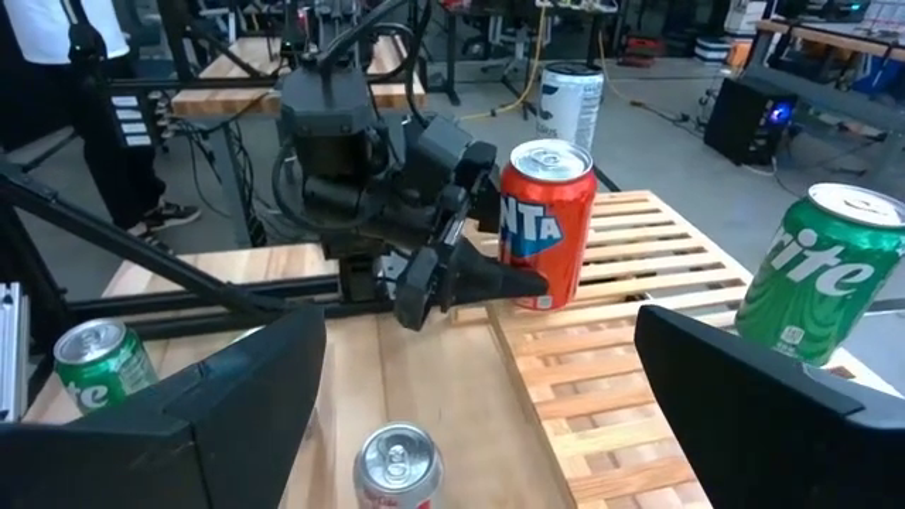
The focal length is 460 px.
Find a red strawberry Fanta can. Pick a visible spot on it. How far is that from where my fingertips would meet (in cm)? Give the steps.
Where the fingertips would meet: pixel (496, 329), depth: about 10.9 cm
Red strawberry Fanta can: pixel (546, 212), depth: about 30.8 cm
Ahead = object depth - fingertip depth = 30.8 - 10.9 = 19.9 cm
Right of the fingertips: about 5.3 cm
Down from the fingertips: about -4.4 cm
Distance = sqrt(ahead^2 + right^2 + down^2) = sqrt(19.9^2 + 5.3^2 + (-4.4)^2) = 21.1 cm
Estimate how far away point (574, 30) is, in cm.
463.1
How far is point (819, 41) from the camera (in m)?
2.801
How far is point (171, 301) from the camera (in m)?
0.605
